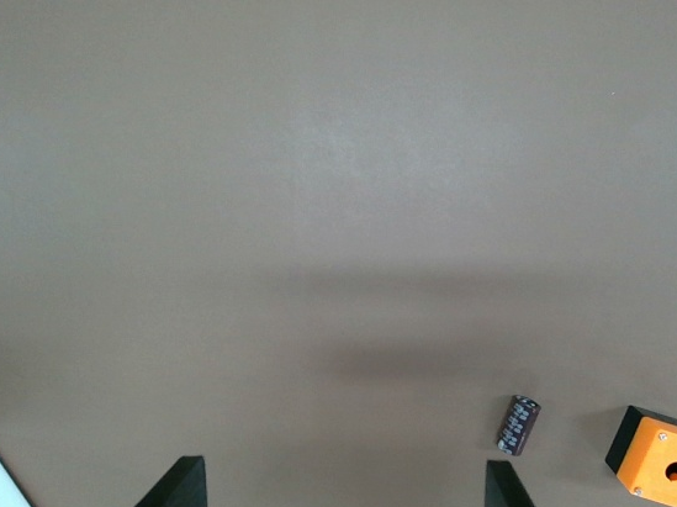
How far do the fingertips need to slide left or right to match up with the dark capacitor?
16.9 cm right or so.
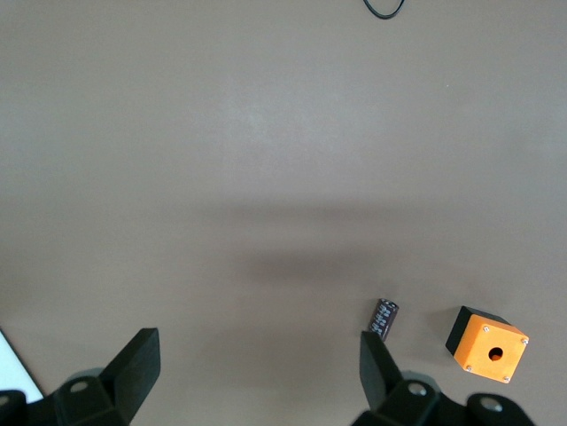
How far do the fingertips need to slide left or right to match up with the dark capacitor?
17.0 cm right or so.
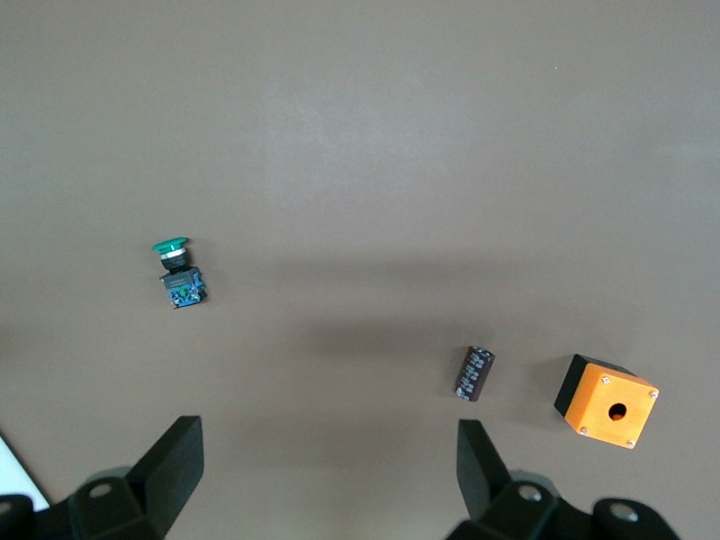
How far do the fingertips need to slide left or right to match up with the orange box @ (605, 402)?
29.1 cm right or so.
